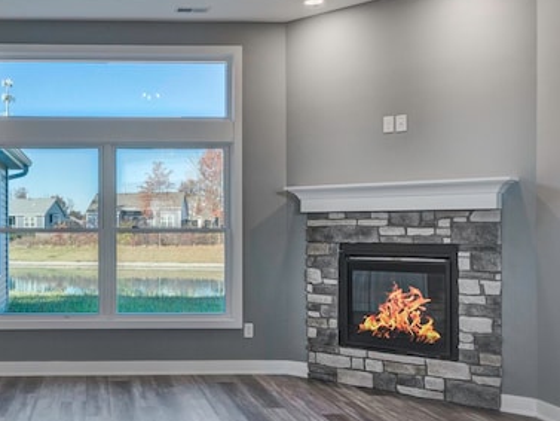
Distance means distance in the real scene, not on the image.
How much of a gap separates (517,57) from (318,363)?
2.72 metres

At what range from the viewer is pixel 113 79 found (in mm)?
5784

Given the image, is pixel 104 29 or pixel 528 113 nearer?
pixel 528 113

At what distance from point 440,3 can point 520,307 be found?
86.4 inches

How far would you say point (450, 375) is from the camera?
4658mm

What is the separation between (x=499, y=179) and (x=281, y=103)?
204 centimetres

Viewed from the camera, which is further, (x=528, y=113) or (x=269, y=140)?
(x=269, y=140)

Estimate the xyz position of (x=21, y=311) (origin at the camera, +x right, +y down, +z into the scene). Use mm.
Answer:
(-2171, 852, 5719)

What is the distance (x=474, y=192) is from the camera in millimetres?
4532

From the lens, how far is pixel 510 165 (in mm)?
4508

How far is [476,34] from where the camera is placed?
4671mm

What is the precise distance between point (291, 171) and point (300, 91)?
66 centimetres

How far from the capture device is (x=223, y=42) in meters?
5.72

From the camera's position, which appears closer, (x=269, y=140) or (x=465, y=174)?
(x=465, y=174)

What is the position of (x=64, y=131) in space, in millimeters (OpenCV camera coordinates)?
(-1786, -648, 5724)

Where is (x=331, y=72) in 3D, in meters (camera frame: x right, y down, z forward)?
(0.41, -1.09, 5.41)

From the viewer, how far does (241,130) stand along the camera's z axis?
570cm

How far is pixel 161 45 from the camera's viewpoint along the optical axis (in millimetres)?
5705

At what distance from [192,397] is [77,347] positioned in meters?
1.38

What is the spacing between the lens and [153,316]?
18.6 ft

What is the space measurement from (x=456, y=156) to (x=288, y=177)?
1.48 metres
